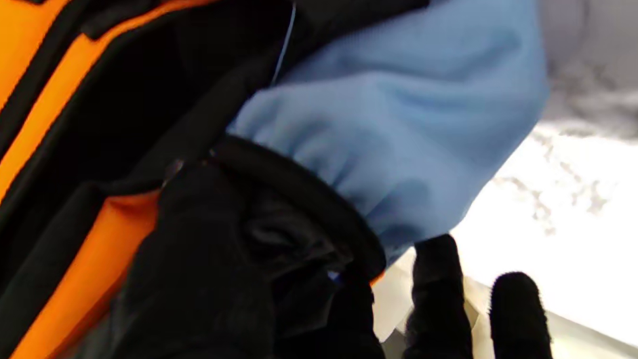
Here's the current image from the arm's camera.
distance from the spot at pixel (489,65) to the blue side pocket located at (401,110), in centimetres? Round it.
3
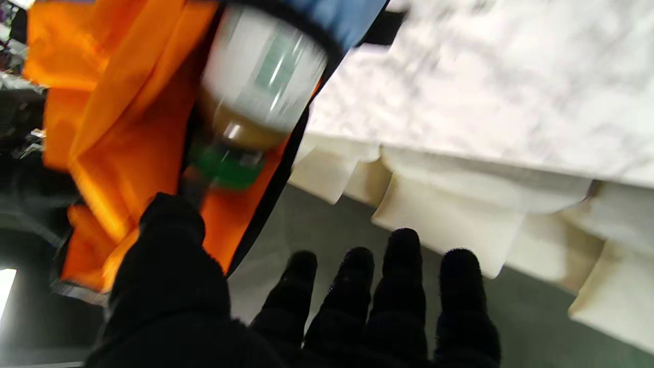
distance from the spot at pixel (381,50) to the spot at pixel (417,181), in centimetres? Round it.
48
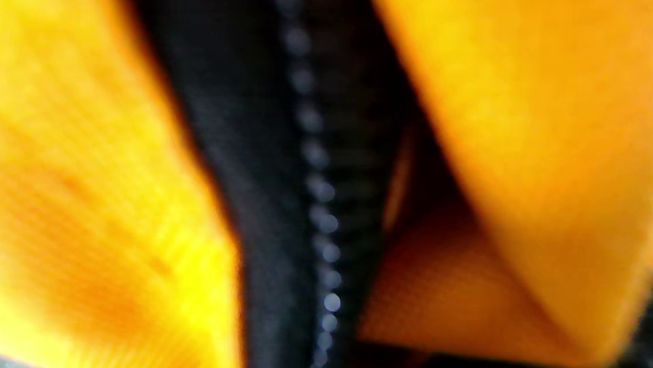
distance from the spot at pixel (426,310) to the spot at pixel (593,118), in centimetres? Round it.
4
